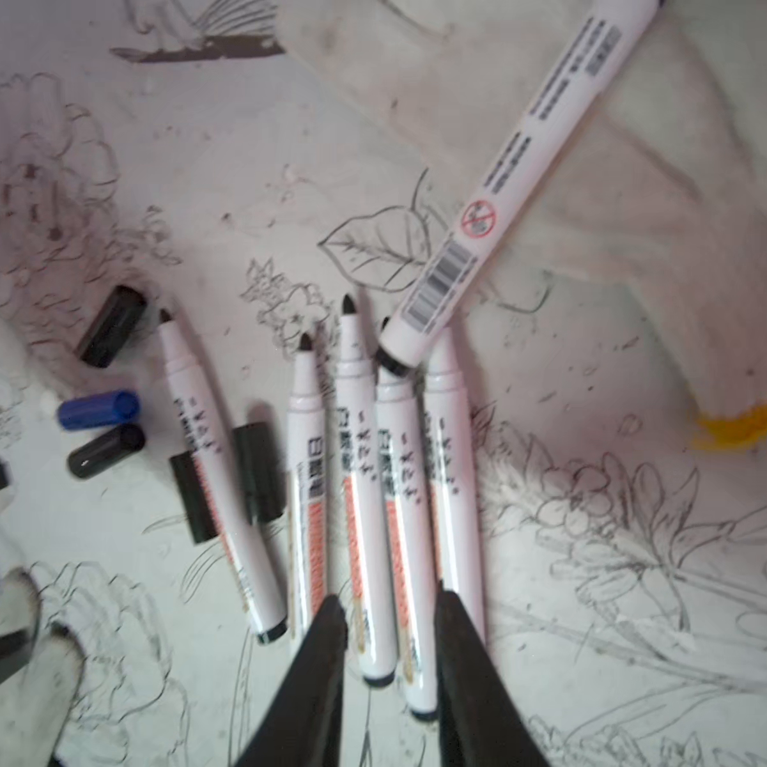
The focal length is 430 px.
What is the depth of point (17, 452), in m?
0.220
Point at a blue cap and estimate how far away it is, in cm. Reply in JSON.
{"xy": [110, 408], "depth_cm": 17.9}
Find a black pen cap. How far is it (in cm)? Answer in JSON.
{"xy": [183, 467], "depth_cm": 17.0}
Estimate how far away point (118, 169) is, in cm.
17.8
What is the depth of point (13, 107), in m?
0.193
